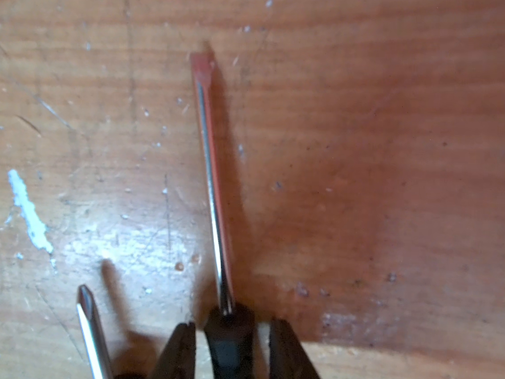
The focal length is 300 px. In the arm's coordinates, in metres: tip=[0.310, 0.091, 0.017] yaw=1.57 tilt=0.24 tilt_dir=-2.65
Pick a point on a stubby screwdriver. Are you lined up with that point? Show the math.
Stubby screwdriver: pixel (92, 340)
Where the gripper would land: (234, 340)
Offset right in the image: about -0.044 m
Offset up in the image: about 0.001 m
Image right, in the arm's axes = (cos(yaw), sin(yaw)) = (cos(1.57), sin(1.57)) = (0.001, 1.000)
Image up, in the arm's axes = (-sin(yaw), cos(yaw)) = (-1.000, 0.001)
Move = offset right * image right + offset up * image up = -0.044 * (0.001, 1.000) + 0.001 * (-1.000, 0.001) = (-0.001, -0.044) m
Target = tip + move = (0.310, 0.091) + (-0.001, -0.044) = (0.309, 0.047) m
Distance to move = sqrt((-0.001)^2 + (-0.044)^2) = 0.044 m
Lined up (within 0.02 m)? 0.044 >= 0.02, so no
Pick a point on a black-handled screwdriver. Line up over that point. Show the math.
Black-handled screwdriver: pixel (213, 166)
Where the gripper would land: (234, 340)
Offset right in the image: about -0.006 m
Offset up in the image: about 0.053 m
Image right, in the arm's axes = (cos(yaw), sin(yaw)) = (cos(1.57), sin(1.57)) = (0.001, 1.000)
Image up, in the arm's axes = (-sin(yaw), cos(yaw)) = (-1.000, 0.001)
Move = offset right * image right + offset up * image up = -0.006 * (0.001, 1.000) + 0.053 * (-1.000, 0.001) = (-0.053, -0.006) m
Target = tip + move = (0.310, 0.091) + (-0.053, -0.006) = (0.257, 0.085) m
Distance to move = sqrt((-0.053)^2 + (-0.006)^2) = 0.053 m
Lined up before moving (within 0.02 m)? 0.053 >= 0.02, so no
